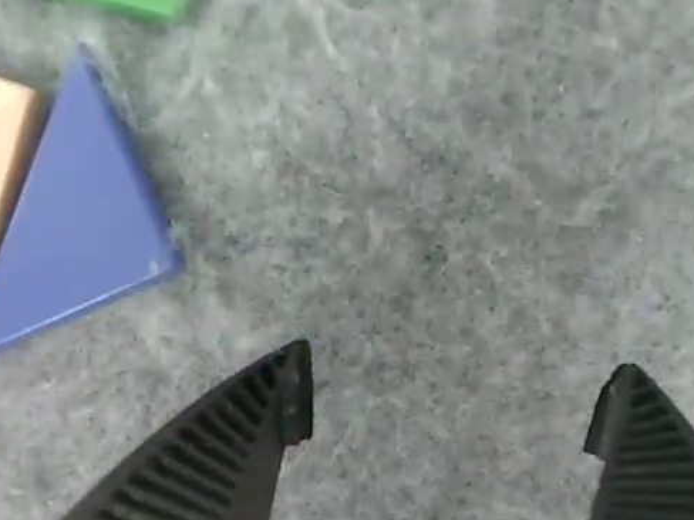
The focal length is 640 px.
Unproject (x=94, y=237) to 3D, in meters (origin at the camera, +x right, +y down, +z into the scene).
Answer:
(-0.052, -0.005, 0.134)

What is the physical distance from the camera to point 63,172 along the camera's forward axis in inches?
5.24

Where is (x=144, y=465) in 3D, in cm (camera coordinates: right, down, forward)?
(-2.9, 2.9, 9.3)

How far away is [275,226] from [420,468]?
6.4 cm

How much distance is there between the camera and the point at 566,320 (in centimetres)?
14.8

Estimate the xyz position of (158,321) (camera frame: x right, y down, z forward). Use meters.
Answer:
(-0.042, 0.014, 0.143)

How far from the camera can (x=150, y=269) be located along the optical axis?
0.438 feet

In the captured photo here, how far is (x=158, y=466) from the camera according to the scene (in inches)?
3.67

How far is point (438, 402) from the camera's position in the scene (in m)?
0.15

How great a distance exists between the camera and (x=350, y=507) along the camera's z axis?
0.15 meters

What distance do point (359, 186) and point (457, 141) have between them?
0.02m

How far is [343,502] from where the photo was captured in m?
0.15

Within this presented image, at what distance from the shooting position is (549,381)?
14.9 centimetres

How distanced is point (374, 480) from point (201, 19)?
0.360 ft

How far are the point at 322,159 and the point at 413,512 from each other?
0.08 m

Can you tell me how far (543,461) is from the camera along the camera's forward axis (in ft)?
0.49

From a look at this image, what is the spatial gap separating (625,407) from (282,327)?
0.235 feet
